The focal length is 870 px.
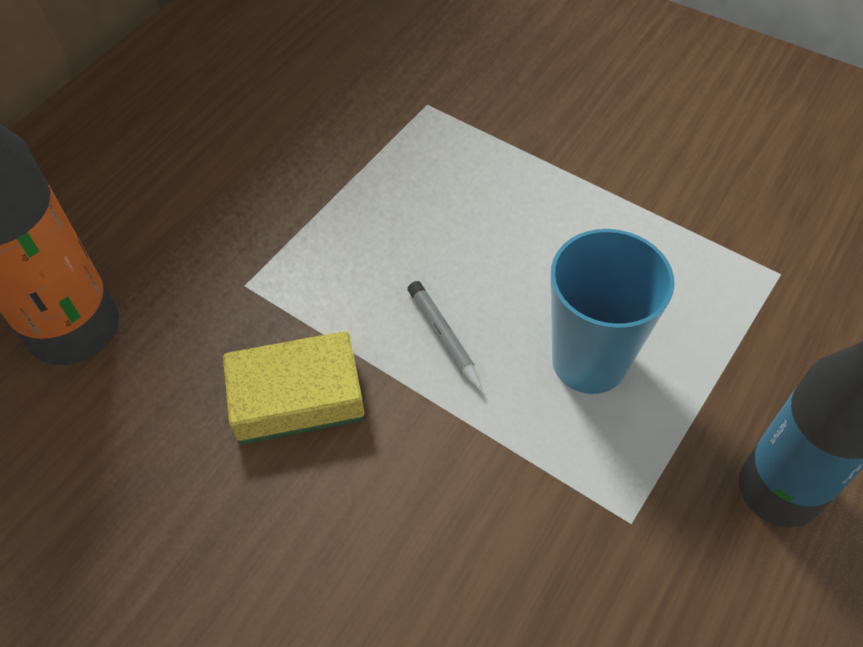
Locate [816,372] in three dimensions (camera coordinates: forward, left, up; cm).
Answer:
(51.4, -22.8, -2.9)

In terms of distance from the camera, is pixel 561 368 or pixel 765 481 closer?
pixel 765 481

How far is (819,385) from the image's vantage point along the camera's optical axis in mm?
506

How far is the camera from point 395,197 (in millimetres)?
790

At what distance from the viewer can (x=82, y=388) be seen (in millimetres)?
684

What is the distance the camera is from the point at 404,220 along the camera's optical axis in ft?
2.54

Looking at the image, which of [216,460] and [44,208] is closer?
[44,208]

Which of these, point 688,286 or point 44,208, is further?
point 688,286

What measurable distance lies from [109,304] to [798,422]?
519 millimetres

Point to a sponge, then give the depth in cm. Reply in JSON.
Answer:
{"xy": [292, 387], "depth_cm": 64.3}

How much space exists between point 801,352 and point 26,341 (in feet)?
2.01

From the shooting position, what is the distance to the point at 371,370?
690 mm

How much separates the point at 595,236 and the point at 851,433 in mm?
215

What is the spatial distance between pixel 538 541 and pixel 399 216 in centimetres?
31.8

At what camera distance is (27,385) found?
2.253 feet

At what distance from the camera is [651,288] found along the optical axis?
0.63 meters

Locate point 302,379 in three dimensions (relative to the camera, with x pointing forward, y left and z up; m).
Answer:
(0.646, 0.096, -0.042)

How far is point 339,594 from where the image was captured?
23.33 inches
